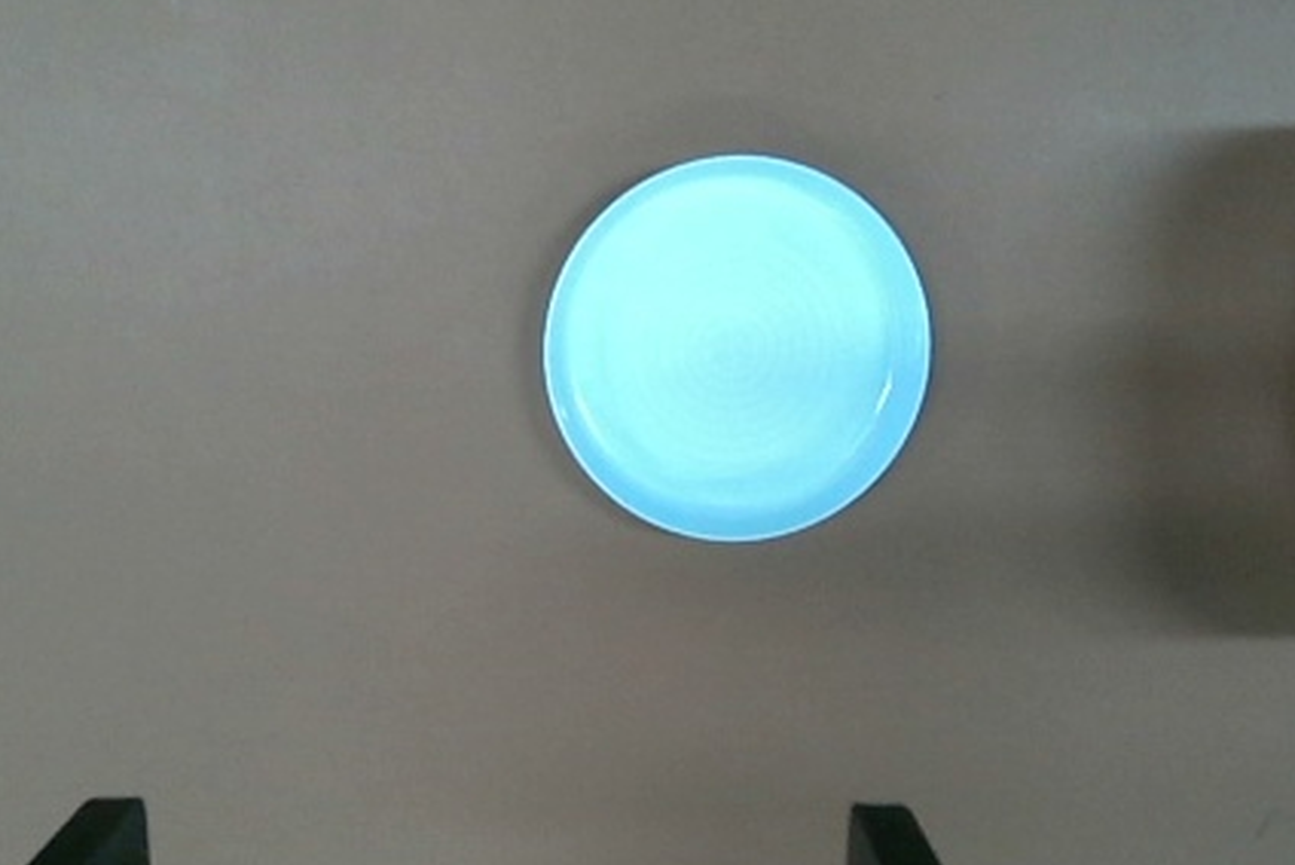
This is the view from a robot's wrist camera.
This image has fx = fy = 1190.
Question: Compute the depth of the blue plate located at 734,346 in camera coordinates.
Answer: 582 mm.

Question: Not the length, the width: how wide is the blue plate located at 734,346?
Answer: 186 mm.

